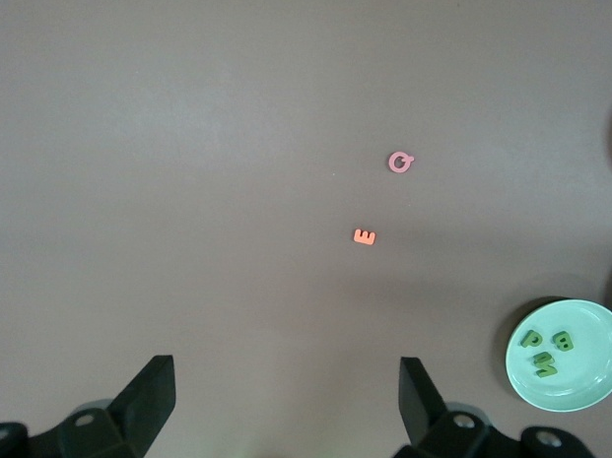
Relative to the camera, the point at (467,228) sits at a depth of 24 in.
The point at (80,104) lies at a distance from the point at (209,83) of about 8 in.
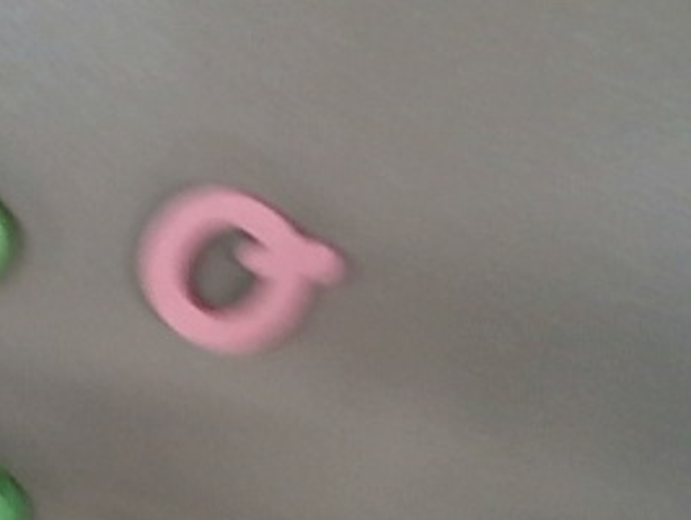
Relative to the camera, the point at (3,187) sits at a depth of 8 in.
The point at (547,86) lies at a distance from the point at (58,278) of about 4 in.
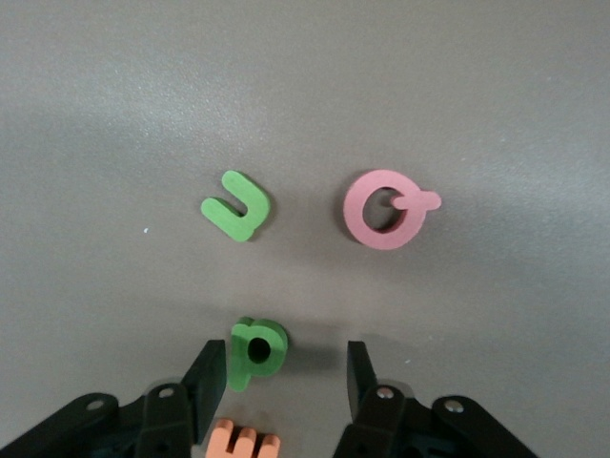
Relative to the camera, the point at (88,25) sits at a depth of 6 in.
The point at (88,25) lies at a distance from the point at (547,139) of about 8 in.
